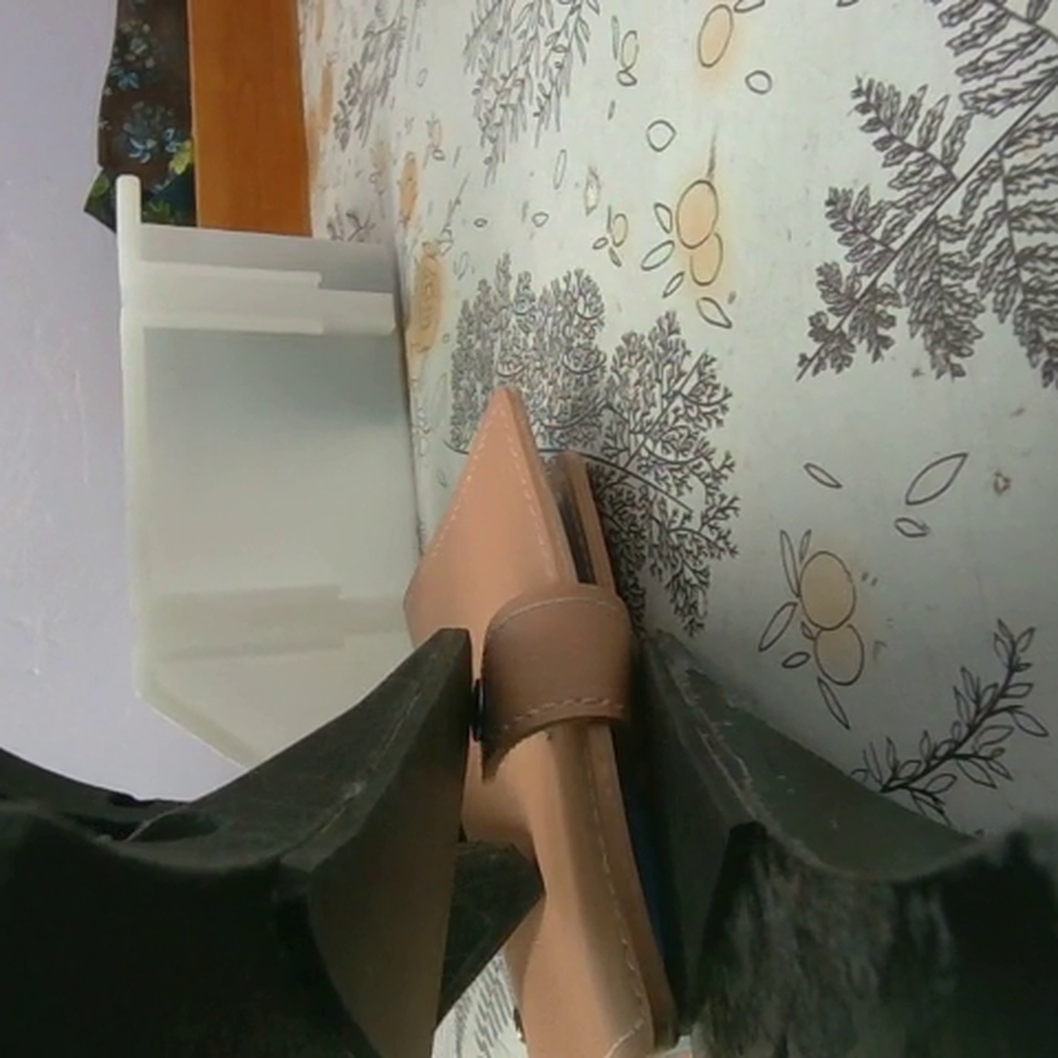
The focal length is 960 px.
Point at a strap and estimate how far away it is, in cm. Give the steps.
Pixel: (558, 640)
Opposite edges: (483, 676), (629, 676)
Apparent size = 629 - 483 = 146 px
Physical size ≈ 2.2 cm
Distance = focal length × physical size / apparent size = 960 × 2.2 / 146 = 14.5 cm
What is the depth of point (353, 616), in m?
0.263
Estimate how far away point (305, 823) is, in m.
0.075
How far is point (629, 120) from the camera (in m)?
0.156
